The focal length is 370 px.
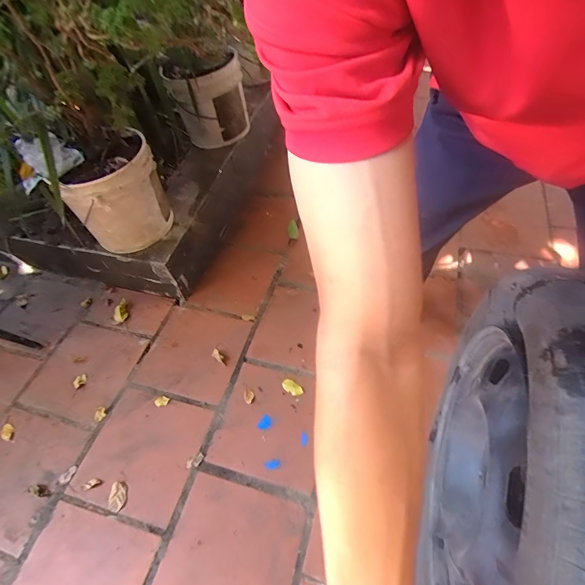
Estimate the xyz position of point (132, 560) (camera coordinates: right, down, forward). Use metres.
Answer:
(-0.366, 0.612, 0.838)

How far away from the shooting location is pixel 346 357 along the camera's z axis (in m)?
0.234

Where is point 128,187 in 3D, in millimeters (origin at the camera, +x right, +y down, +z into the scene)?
(-461, -294, 1027)

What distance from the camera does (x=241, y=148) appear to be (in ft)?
5.344

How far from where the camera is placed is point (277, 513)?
87.5cm

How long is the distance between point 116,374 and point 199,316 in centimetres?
31.2

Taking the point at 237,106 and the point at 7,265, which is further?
the point at 237,106

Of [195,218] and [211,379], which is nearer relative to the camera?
[211,379]

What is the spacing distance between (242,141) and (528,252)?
1.244 m

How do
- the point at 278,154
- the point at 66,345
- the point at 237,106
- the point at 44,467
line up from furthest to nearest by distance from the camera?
the point at 278,154 > the point at 237,106 > the point at 66,345 > the point at 44,467

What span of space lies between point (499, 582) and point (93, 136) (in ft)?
4.329

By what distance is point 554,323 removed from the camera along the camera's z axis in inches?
16.08

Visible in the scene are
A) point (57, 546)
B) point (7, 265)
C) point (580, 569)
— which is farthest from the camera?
point (7, 265)

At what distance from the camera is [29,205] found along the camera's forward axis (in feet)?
4.559

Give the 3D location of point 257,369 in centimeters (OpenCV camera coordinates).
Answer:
(-10.6, 23.7, 112.1)

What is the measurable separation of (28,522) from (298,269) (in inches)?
40.30

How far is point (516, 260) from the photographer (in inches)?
52.47

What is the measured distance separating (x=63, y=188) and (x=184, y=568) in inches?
37.88

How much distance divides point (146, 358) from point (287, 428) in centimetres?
50.3

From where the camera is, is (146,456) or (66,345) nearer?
(146,456)

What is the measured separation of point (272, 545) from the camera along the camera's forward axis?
83.8cm

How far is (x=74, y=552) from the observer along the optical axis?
0.856 meters

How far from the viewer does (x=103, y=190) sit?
3.191 feet
